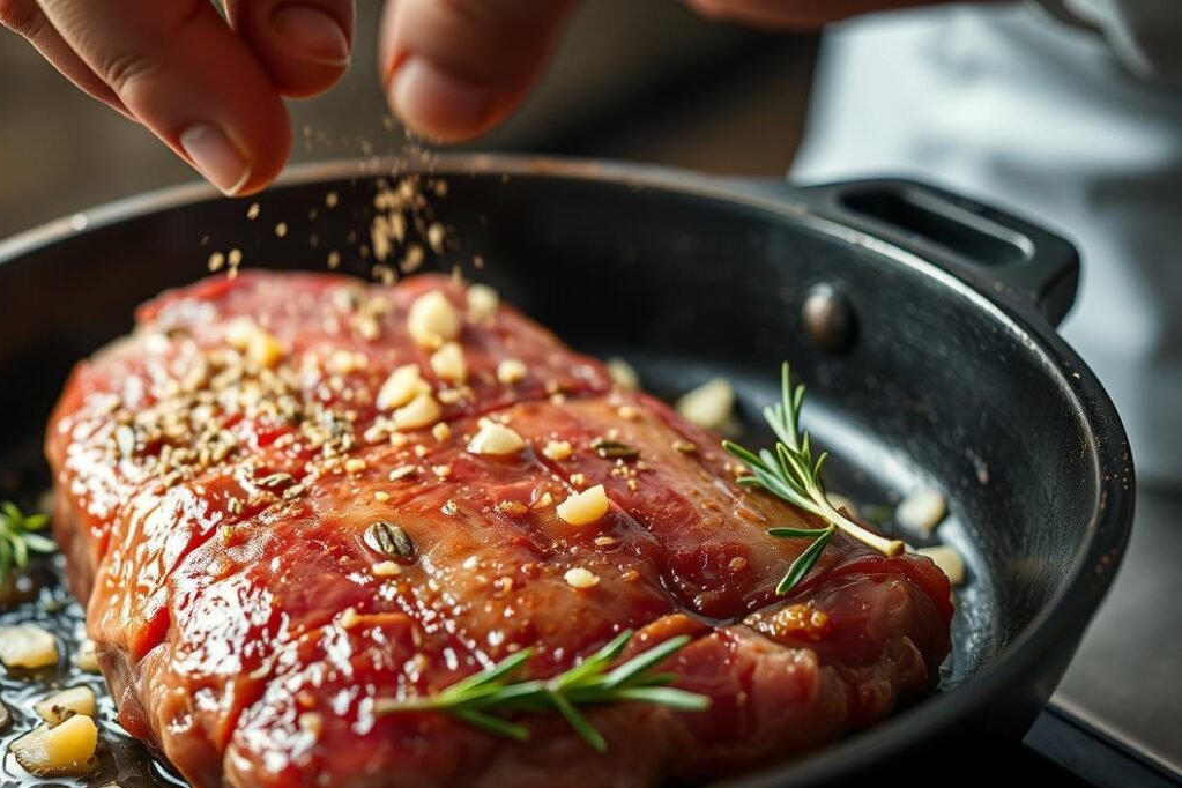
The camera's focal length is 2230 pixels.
How far into the scene is the pan handle at (x=954, y=239), counting from the camera?
Answer: Approximately 54.7 cm
How far from the camera would you say the raw steak is?
Answer: Approximately 40.6 cm
I want to know how far the rosemary sprig at (x=559, y=692) is from the camera.
Answer: Approximately 38.9 cm
Not the pixel distance, the real one: how far is the rosemary sprig at (x=559, y=692) from the pan handle at (x=954, y=239)?
Answer: Approximately 21.1 cm
